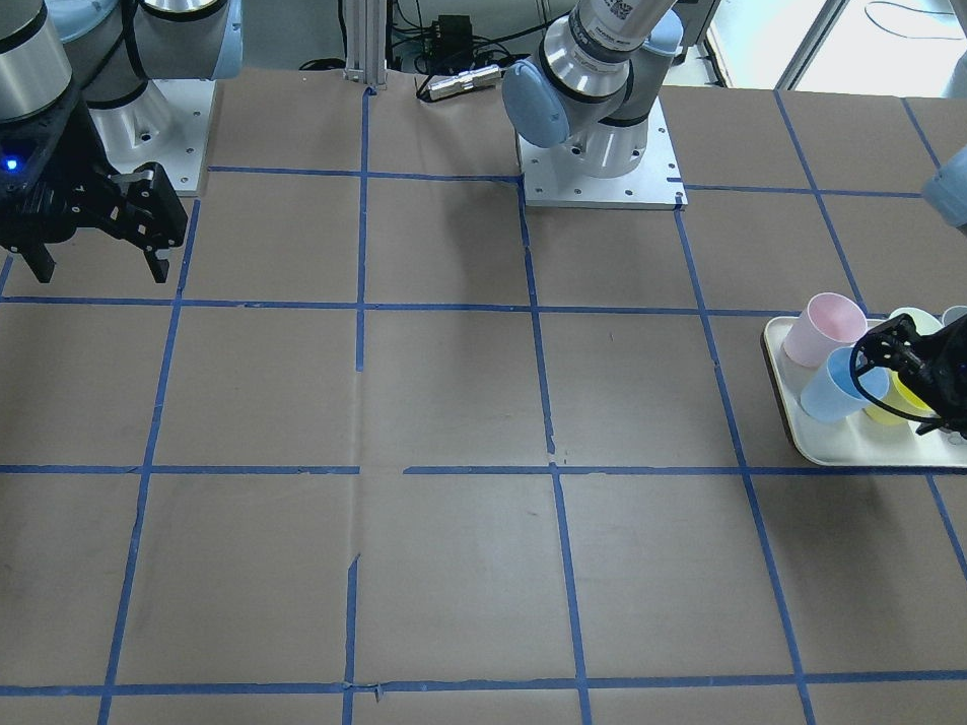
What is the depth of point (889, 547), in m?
0.834
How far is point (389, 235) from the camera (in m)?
1.035
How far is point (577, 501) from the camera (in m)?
0.848
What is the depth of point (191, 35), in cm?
90.8
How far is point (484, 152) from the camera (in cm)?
112.4
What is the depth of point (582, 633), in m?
0.772
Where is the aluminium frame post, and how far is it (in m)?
(366, 30), 1.109 m
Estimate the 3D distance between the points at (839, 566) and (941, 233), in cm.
60.2
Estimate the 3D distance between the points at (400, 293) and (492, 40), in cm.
162.2
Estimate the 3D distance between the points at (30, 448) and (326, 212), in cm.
50.3
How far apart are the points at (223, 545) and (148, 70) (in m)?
0.633
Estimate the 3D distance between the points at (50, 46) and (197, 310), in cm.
56.9
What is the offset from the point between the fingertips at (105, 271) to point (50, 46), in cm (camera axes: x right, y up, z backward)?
4.2, 10.6, 16.8
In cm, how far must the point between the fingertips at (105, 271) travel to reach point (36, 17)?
22.0
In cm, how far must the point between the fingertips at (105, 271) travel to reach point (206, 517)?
35.8
